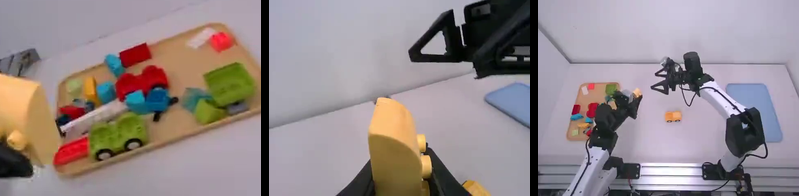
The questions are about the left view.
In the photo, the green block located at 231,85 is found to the right of the gripper.
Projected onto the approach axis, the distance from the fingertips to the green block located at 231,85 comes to 352 mm.
